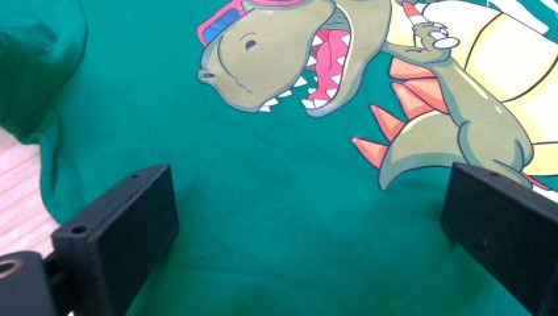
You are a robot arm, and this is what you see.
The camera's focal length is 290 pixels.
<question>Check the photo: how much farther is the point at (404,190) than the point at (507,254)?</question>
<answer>0.9 in</answer>
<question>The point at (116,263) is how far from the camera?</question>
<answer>2.4 in</answer>
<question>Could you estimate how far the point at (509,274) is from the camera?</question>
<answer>2.7 in</answer>
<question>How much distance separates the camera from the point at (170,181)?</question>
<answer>3.4 in</answer>
